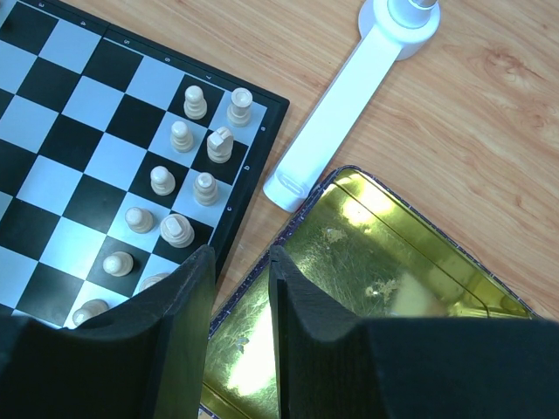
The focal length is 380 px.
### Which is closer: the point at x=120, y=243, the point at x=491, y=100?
the point at x=120, y=243

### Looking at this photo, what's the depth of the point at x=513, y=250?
about 31.2 cm

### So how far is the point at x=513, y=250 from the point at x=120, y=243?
about 30.1 cm

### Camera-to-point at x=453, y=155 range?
about 31.5 cm

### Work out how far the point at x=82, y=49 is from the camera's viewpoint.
about 25.4 cm

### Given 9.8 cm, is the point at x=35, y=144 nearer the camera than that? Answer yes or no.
no

